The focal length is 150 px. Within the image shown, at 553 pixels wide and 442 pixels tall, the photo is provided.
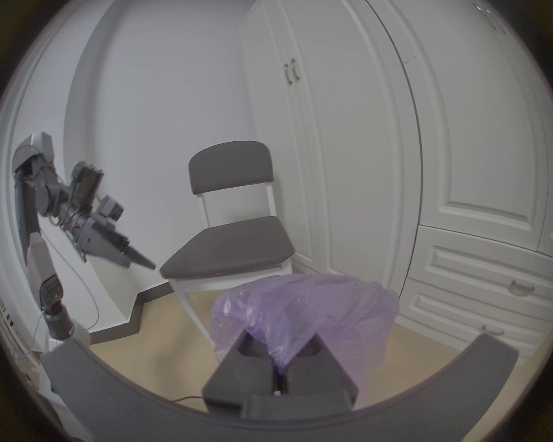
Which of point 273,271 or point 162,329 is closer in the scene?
point 273,271

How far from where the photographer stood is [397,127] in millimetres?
280

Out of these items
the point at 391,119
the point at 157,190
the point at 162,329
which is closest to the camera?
the point at 391,119

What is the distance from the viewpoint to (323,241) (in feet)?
2.181

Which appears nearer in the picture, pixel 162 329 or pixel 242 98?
pixel 162 329

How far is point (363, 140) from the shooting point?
372mm

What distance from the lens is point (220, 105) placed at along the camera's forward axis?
81.5cm

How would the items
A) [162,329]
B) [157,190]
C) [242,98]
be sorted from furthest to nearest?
[242,98], [157,190], [162,329]

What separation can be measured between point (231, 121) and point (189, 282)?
101.4 cm

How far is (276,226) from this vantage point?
0.542 metres

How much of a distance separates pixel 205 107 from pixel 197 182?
0.604m

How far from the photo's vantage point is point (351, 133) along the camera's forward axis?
39.4 centimetres

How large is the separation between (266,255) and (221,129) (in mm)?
939

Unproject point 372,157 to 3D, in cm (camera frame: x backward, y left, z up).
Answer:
(-37.1, -28.3, 18.9)

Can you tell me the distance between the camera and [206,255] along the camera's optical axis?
1.273 feet

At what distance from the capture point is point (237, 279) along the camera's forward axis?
0.368 metres

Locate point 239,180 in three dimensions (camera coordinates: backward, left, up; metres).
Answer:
(-0.629, 0.160, 0.182)

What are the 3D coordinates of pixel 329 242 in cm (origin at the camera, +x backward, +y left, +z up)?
(-63.4, -23.7, -8.9)

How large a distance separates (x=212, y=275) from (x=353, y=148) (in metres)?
0.556

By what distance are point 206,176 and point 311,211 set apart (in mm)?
498

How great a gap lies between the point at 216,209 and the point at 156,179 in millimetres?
432

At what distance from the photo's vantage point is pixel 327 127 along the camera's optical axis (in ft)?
1.487

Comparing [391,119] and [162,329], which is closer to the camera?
[391,119]
